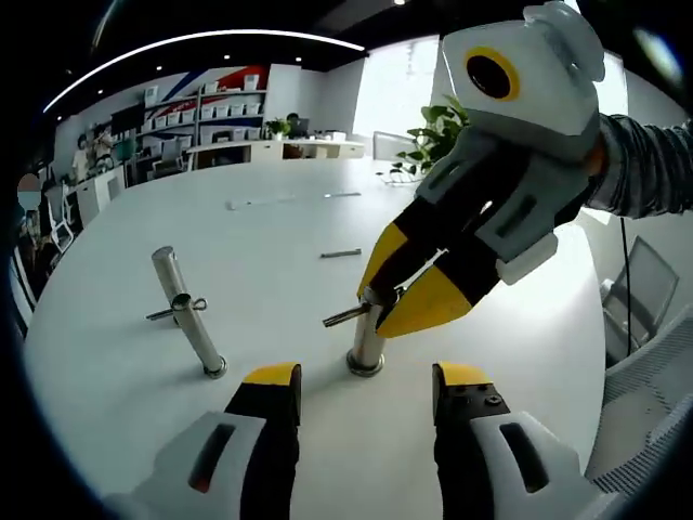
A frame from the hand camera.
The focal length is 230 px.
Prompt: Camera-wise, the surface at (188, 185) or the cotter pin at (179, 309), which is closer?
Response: The cotter pin at (179, 309).

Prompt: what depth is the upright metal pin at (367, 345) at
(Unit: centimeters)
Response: Around 13.3cm.

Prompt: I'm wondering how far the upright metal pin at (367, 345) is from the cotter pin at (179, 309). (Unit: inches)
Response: Around 4.3in.

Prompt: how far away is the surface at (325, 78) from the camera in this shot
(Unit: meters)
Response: Around 4.211m.

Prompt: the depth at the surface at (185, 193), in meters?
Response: Around 0.433m.

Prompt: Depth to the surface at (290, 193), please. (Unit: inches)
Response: Around 18.4in.

